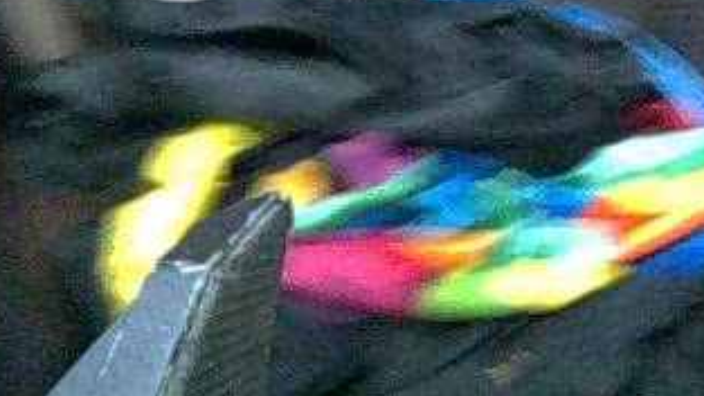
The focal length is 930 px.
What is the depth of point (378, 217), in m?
0.36
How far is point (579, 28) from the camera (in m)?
0.51
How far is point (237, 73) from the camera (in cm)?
40.9
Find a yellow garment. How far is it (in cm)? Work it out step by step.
Position in the image: (185, 165)
Endpoints: (101, 291), (220, 124)
Size in the image = √((220 − 101)² + (291 − 124)²) = 205 px
True size ≈ 8.4 cm
Depth = focal length × true size / size in the image = 930 × 8.4 / 205 = 38.1 cm
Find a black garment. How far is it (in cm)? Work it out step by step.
Position in the image: (320, 55)
Endpoints: (29, 90), (636, 65)
Size in the image = √((636 − 29)² + (90 − 65)²) = 608 px
True size ≈ 30.3 cm
Depth = focal length × true size / size in the image = 930 × 30.3 / 608 = 46.3 cm
